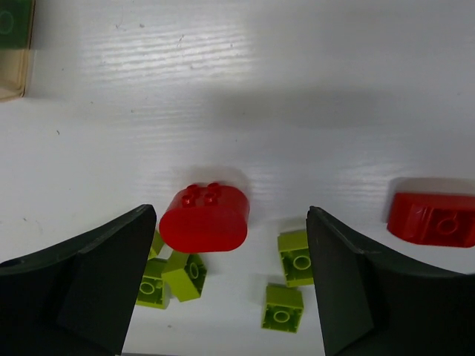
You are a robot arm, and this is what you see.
Q: Sorting the red rounded lego at (205,218) and the dark green brick at (13,14) by pixel row counted from the top, smallest first, which ends up first in the list: the red rounded lego at (205,218) or the dark green brick at (13,14)?
A: the dark green brick
Q: If you walked around to the far side and faced the camera, would the dark green brick at (13,14) be on your left or right relative to the red rounded lego at (205,218)?
A: right
Q: If a tool sweeps the dark green brick at (13,14) leftward in the camera image, does the dark green brick at (13,14) get closer to the red rounded lego at (205,218)?
A: no
Q: In a Cartesian frame with y pointing up over the image, would subtracting the y of the dark green brick at (13,14) from the y of the red rounded lego at (205,218) give a negative or positive number?
A: negative
